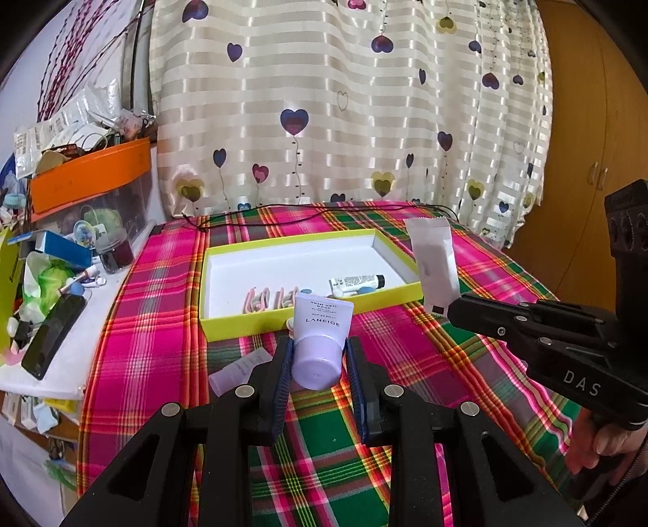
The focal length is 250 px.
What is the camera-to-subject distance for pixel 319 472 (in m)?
0.152

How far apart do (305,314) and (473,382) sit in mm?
215

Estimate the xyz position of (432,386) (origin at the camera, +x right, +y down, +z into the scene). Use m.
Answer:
(0.111, 0.109, 0.217)

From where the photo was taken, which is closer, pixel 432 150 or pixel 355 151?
pixel 355 151

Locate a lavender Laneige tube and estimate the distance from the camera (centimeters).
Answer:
(319, 336), 11.5 centimeters

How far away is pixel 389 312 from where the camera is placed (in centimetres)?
30.5

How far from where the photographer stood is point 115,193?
33.1 cm

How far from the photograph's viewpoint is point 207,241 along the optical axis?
1.428 feet

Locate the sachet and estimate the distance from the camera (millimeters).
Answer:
(435, 264), 142 millimeters

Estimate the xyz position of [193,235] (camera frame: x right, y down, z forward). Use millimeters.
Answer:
(-260, -87, 454)

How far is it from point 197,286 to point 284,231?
21.0cm

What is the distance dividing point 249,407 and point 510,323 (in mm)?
132

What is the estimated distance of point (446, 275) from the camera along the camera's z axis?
140 mm

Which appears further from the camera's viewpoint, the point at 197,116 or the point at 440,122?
the point at 440,122

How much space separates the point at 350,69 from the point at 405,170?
13.09 inches

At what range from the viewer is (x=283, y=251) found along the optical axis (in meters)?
0.387

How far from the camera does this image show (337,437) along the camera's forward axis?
0.178m

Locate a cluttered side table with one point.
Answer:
(98, 297)

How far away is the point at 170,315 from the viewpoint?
0.896ft

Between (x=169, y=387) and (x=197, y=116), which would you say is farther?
(x=197, y=116)

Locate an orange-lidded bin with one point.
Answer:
[91,174]
